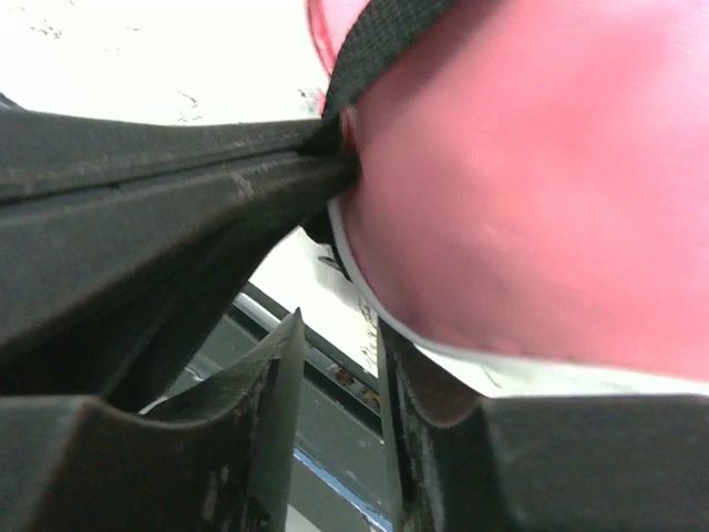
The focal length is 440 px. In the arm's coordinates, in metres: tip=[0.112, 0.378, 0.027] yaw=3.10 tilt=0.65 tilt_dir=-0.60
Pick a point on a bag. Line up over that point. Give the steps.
Bag: at (523, 221)
Going straight down, the gripper lands at: (361, 305)
Gap right in the image: about 0.055 m
Gap up in the image: about 0.058 m
Image right, in the arm's axes = (cos(yaw), sin(yaw)) = (cos(3.10), sin(3.10)) = (-0.999, 0.042)
Image up, in the arm's axes = (-sin(yaw), cos(yaw)) = (-0.042, -0.999)
Move = gap right * image right + gap up * image up = 0.055 * (-0.999, 0.042) + 0.058 * (-0.042, -0.999) = (-0.057, -0.056) m
Goal = tip + move = (0.112, 0.378) + (-0.057, -0.056) = (0.055, 0.322) m
Distance to move = sqrt((-0.057)^2 + (-0.056)^2) = 0.080 m
Lined up before the move (within 0.02 m)? 0.080 >= 0.02, so no
